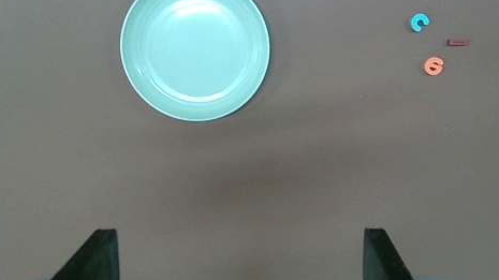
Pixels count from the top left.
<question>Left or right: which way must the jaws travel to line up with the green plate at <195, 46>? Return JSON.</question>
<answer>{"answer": "left"}</answer>
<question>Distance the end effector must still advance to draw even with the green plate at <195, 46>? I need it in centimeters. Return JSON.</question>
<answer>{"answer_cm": 41.0}</answer>
